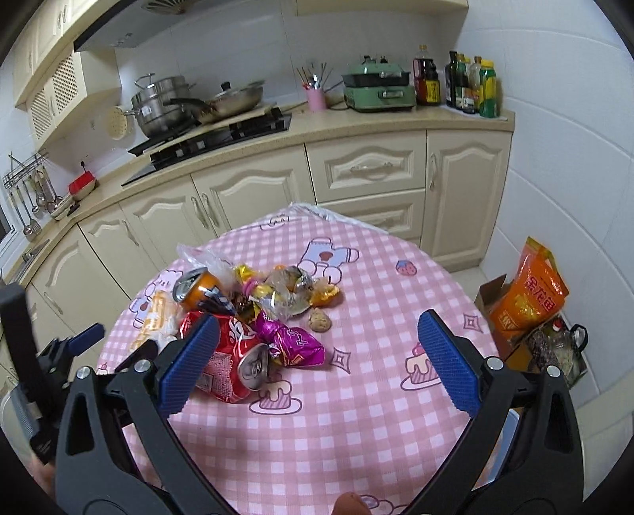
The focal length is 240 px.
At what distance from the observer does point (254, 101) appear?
2.739ft

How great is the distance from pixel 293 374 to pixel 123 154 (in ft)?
5.563

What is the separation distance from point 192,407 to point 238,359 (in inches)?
4.11

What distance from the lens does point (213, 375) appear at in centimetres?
21.6

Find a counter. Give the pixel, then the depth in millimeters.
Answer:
(357, 119), 734 millimeters

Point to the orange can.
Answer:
[196,287]

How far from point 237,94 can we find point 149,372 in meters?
0.954

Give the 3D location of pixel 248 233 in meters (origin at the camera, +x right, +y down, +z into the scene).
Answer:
(-0.133, -0.020, 0.451)

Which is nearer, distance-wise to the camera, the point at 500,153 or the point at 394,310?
the point at 394,310

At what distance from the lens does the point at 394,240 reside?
1.205 feet

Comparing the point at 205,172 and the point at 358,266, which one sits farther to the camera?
the point at 205,172

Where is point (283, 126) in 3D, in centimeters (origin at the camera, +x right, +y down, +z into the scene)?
(-13.1, -43.4, 82.1)

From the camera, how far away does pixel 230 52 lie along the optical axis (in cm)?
89.7

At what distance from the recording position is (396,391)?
0.197m

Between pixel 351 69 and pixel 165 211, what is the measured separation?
91.0 cm

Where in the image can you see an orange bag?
(531,293)

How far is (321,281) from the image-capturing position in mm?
300

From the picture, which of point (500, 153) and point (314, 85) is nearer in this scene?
point (500, 153)

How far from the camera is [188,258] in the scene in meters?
0.277

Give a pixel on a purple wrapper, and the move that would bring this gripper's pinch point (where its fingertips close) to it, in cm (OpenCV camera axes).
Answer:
(293, 343), offset (-2.6, 6.2, 10.0)

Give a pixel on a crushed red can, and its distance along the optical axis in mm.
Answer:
(234, 369), 196 mm

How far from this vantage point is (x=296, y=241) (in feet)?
1.335
